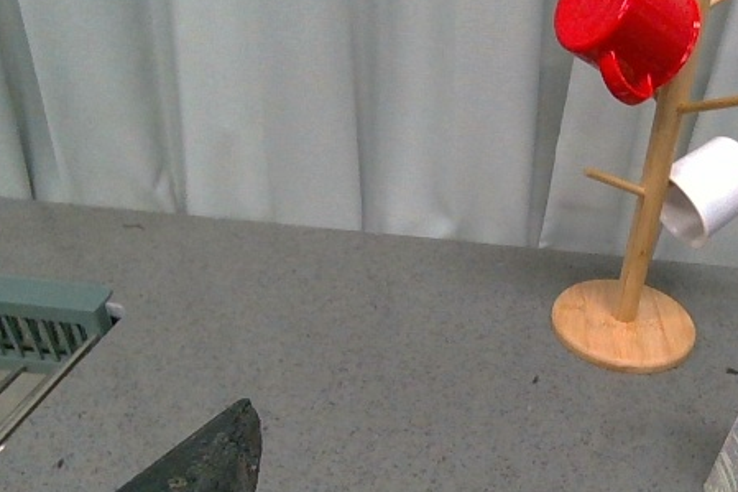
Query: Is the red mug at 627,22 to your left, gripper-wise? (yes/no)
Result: No
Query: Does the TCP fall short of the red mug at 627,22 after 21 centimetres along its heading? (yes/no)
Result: Yes
